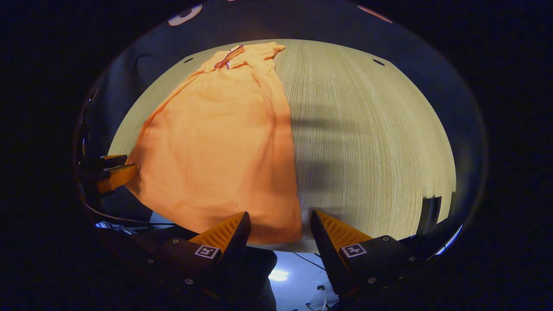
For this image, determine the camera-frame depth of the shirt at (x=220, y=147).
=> Its depth is about 6 in.
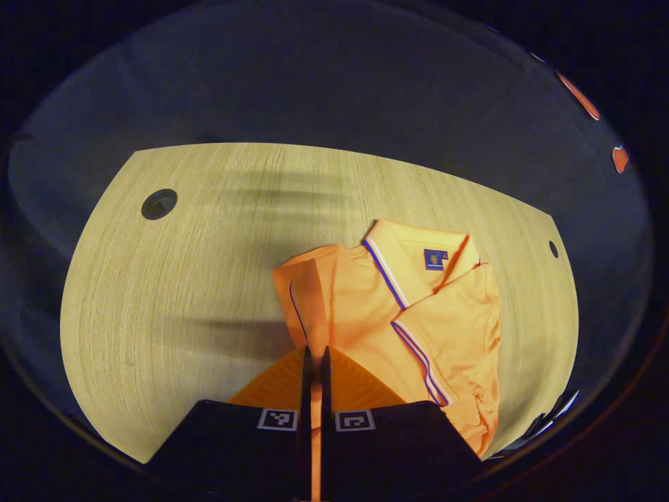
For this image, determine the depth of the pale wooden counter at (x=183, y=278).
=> Its depth is about 8 in.
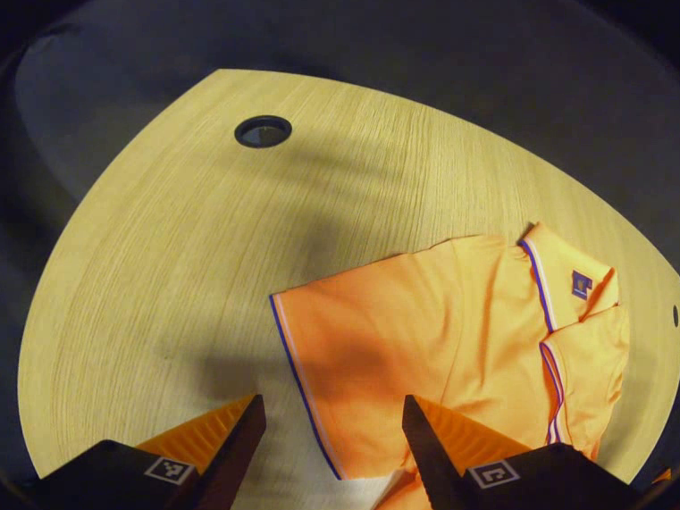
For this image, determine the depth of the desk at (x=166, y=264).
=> Its depth is about 7 in.
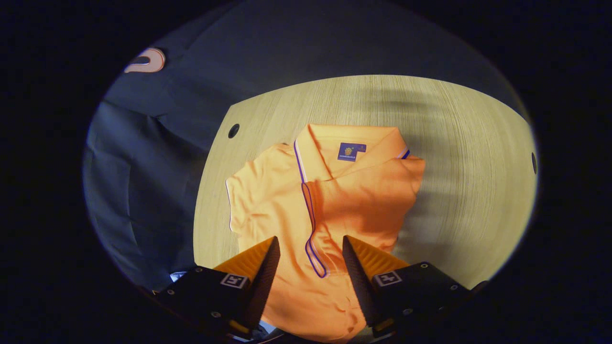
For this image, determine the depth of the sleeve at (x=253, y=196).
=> Its depth is about 11 in.
